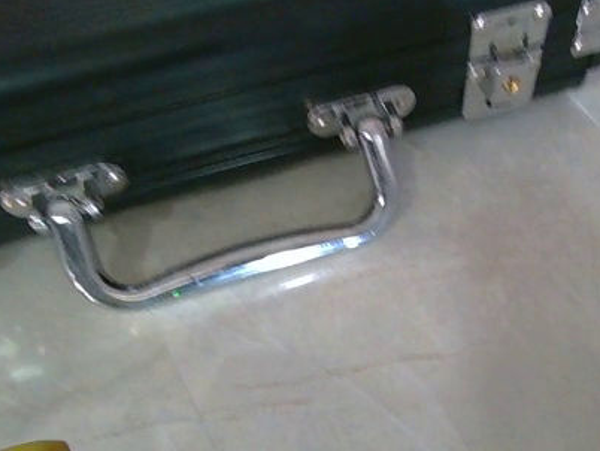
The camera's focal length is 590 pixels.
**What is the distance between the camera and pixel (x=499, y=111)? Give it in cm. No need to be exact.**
approx. 21 cm

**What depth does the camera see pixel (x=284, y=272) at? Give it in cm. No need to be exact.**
approx. 19 cm

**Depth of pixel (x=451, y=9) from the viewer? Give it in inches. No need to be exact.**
approx. 7 in

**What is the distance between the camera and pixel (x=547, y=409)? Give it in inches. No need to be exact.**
approx. 6 in

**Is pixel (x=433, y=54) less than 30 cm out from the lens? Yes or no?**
yes

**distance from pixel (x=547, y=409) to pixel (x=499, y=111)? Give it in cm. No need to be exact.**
approx. 11 cm

